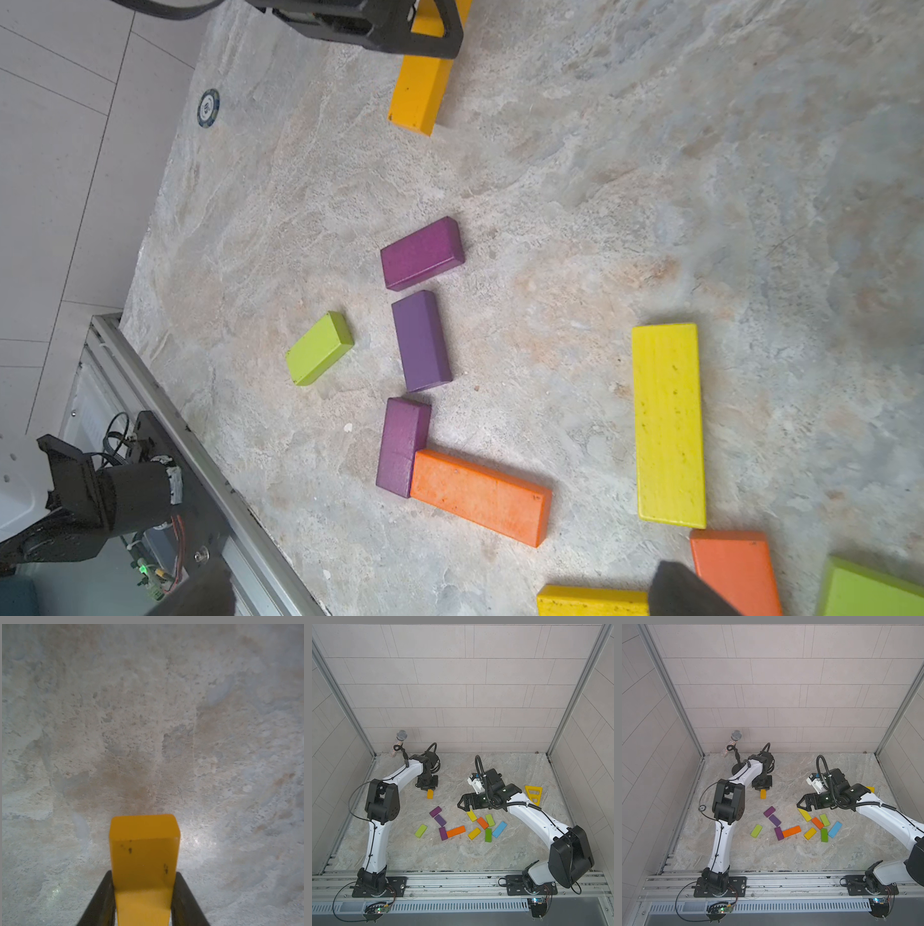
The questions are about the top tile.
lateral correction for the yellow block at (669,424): 11.1 centimeters right
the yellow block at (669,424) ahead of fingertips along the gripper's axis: 10.8 centimeters
